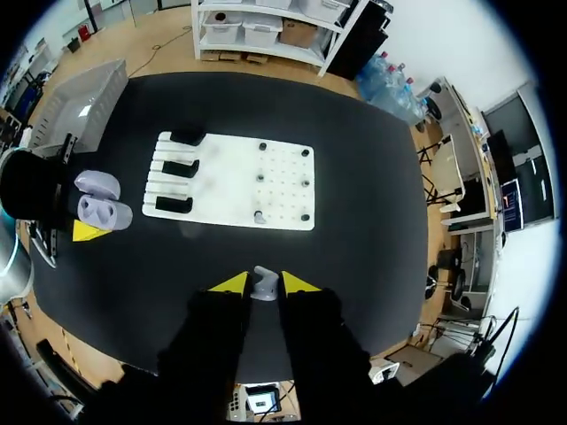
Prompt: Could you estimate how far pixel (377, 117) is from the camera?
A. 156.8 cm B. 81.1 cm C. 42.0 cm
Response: C

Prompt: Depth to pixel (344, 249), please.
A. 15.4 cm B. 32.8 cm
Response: B

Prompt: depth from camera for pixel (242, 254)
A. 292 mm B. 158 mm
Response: A

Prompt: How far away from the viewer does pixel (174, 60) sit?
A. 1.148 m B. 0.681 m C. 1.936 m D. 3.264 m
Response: A

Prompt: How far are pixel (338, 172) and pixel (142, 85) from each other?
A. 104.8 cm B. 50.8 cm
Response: B

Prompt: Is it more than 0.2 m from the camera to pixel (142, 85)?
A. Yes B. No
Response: A

